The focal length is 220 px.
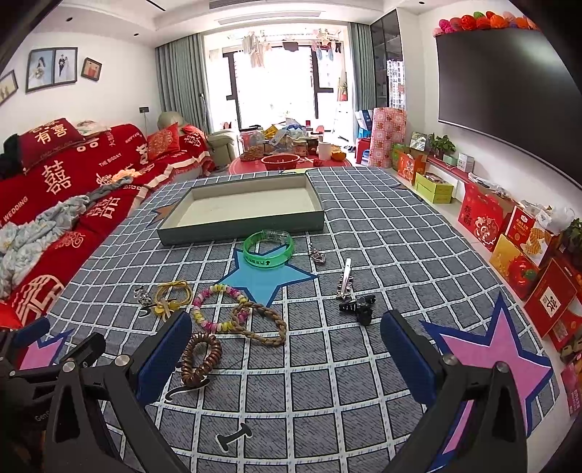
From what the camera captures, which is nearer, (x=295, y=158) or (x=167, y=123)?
(x=295, y=158)

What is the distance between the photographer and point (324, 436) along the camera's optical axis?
0.127m

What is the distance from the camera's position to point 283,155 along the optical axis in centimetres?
106.5

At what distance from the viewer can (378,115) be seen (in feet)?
7.172

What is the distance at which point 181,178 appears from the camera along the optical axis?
1724mm

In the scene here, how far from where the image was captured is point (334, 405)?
0.149m

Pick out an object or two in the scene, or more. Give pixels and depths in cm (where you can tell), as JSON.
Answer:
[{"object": "cluttered low table", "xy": [287, 149]}, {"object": "television", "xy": [509, 84]}, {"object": "pastel bead bracelet", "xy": [218, 307]}, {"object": "dark wooden bead bracelet", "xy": [200, 358]}, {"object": "silver clip", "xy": [345, 278], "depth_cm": 26.4}, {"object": "green bangle", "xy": [268, 247]}]

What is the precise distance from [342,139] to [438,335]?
4728mm

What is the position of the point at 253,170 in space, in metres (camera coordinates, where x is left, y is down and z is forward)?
(0.164, -0.408, 1.119)

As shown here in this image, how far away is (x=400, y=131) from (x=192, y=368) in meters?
2.944

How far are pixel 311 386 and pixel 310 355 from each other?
33mm

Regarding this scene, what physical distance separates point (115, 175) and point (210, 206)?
4.624 ft

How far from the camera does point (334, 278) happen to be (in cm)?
27.6

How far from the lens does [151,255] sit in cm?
34.6

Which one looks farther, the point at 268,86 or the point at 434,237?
the point at 268,86

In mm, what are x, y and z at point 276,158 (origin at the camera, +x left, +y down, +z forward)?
(40, -452, 1066)

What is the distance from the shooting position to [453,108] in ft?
4.533

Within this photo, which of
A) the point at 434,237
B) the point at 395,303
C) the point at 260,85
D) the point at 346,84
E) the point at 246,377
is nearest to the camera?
the point at 246,377
